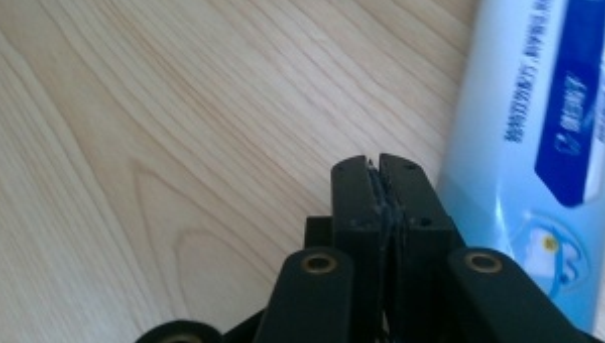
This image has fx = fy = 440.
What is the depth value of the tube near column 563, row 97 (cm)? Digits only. 10.1
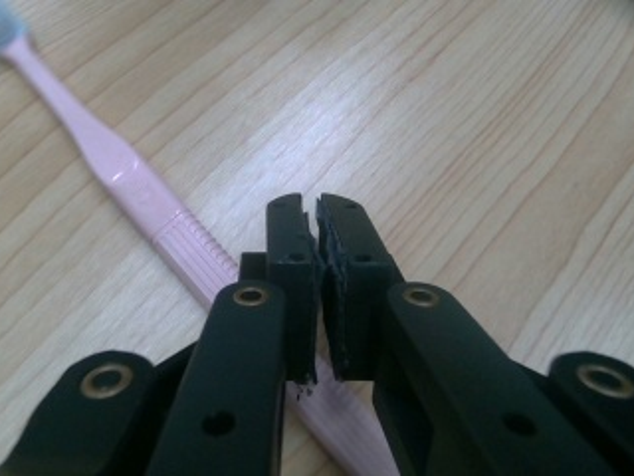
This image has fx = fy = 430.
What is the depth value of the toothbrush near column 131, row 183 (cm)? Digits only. 11.4
